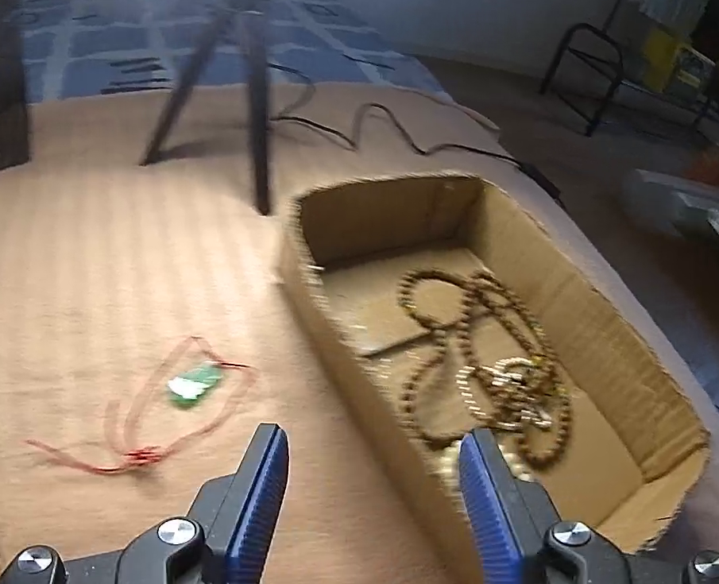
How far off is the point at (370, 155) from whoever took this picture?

18.3 inches

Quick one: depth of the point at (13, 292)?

10.2 inches

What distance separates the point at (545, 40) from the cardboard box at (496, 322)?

79.1 inches

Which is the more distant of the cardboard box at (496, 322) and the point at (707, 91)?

the point at (707, 91)

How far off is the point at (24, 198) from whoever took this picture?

12.5 inches

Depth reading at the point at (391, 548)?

8.5 inches

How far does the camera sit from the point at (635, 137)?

71.5 inches

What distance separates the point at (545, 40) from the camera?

72.2 inches

